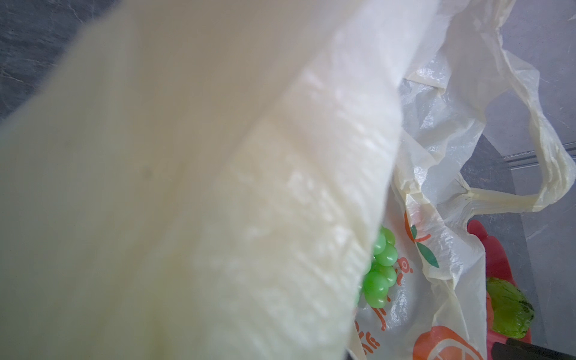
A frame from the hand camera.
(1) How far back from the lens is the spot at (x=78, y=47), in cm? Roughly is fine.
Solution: The camera is 14 cm from the spot at (x=78, y=47).
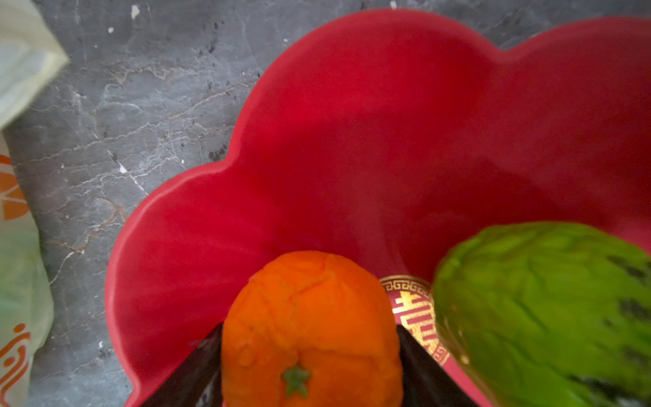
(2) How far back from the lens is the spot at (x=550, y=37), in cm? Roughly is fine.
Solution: The camera is 6 cm from the spot at (x=550, y=37).
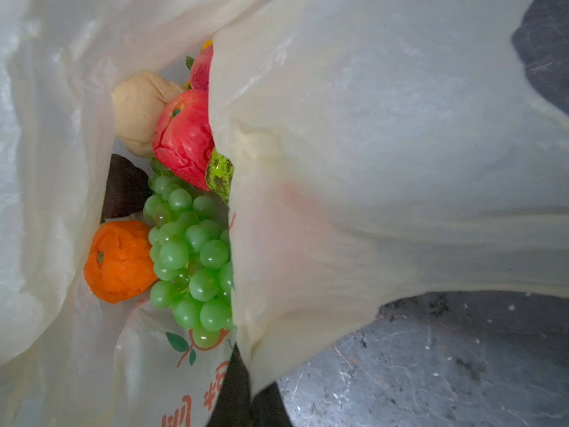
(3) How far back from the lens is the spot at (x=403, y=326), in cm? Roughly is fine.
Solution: The camera is 16 cm from the spot at (x=403, y=326).
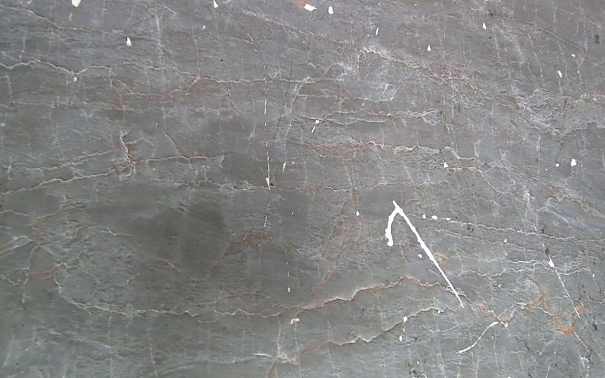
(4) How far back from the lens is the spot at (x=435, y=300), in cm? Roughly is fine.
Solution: The camera is 20 cm from the spot at (x=435, y=300).
